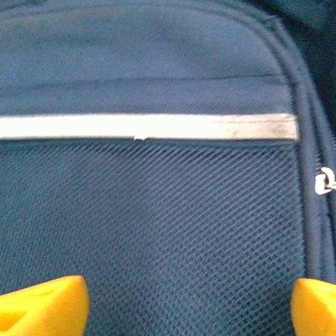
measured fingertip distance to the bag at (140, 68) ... 0.095 m.
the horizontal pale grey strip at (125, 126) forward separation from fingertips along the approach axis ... 0.051 m.
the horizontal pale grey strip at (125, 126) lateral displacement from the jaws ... 0.027 m left.
